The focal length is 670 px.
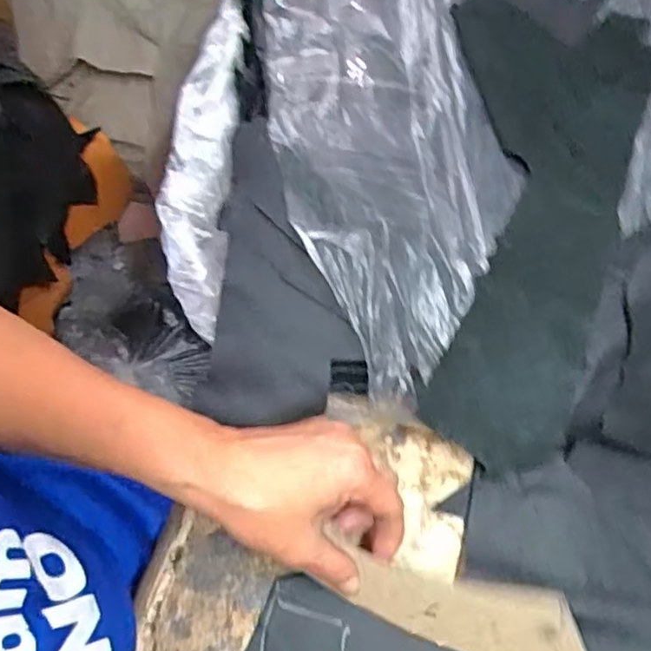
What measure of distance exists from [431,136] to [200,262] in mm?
168

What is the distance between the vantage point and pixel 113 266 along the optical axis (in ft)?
3.95

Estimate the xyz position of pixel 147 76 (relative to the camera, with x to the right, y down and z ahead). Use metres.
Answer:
(-0.280, -0.392, 1.082)

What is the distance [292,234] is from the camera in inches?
15.73

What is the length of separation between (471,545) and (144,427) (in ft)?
0.66

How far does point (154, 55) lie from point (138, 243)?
314mm

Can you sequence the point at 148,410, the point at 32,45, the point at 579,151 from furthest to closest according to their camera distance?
the point at 32,45
the point at 579,151
the point at 148,410

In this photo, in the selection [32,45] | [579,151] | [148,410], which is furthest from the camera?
[32,45]

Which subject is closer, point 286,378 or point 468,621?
point 468,621

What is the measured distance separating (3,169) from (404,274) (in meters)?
0.55

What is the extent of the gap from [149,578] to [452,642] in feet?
0.57

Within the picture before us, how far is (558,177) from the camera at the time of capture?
42.1 cm

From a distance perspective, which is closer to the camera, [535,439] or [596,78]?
[535,439]

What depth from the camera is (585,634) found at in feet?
1.17

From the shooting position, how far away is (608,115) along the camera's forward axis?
43.3 cm

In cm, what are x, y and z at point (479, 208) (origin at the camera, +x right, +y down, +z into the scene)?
(9.4, -7.1, 40.5)

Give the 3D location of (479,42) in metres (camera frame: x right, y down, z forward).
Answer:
(0.105, -0.193, 0.458)

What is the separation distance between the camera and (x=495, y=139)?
0.42 m

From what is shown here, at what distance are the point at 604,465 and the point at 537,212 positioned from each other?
0.16 m

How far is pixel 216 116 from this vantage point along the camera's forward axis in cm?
49.9

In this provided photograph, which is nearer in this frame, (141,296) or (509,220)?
(509,220)

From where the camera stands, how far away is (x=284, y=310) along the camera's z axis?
1.308ft

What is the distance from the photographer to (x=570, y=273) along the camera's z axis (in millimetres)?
389
